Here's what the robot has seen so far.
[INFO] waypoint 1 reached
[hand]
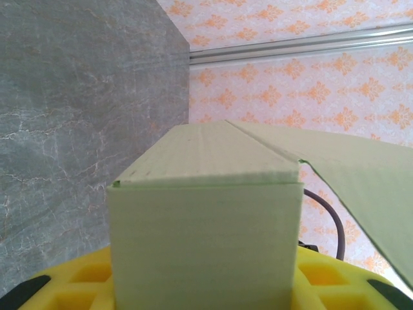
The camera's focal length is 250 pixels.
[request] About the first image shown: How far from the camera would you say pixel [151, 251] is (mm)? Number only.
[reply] 55
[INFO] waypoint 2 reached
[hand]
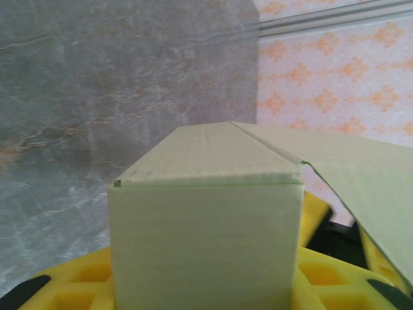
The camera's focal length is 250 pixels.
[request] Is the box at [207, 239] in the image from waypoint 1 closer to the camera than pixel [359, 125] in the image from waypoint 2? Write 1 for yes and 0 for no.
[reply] 1
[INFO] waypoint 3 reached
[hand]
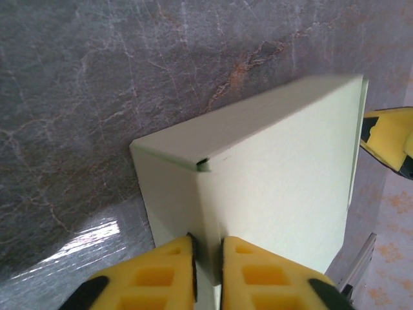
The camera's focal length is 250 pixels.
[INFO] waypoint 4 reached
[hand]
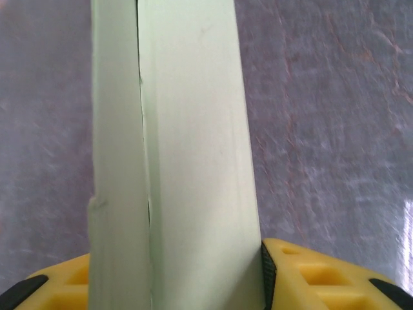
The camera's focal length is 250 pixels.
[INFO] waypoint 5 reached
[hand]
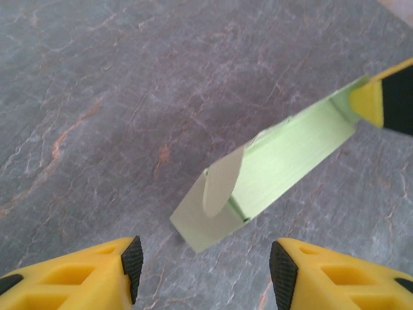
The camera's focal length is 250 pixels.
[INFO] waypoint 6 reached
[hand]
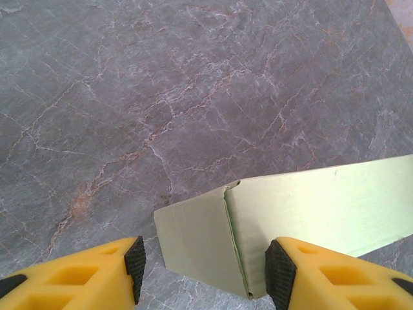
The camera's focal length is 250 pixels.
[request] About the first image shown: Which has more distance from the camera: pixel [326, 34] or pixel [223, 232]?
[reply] pixel [326, 34]
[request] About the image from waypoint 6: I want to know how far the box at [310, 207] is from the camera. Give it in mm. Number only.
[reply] 108
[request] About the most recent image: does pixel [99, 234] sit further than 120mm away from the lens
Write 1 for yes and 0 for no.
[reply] 1
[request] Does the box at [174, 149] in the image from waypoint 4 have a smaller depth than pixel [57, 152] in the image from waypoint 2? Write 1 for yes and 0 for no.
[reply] 1
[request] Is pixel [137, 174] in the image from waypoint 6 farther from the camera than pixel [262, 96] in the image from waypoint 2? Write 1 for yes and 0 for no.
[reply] 0
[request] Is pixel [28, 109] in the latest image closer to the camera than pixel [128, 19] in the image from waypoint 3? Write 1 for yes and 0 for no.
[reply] 0
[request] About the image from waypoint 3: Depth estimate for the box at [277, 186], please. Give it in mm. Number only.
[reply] 109
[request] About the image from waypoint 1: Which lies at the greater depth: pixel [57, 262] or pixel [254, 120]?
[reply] pixel [254, 120]
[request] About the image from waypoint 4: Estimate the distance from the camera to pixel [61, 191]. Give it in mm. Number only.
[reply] 235
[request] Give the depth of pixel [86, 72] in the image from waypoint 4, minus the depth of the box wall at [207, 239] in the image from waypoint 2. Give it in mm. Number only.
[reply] 246
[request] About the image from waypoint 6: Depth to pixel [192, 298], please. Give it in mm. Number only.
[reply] 176
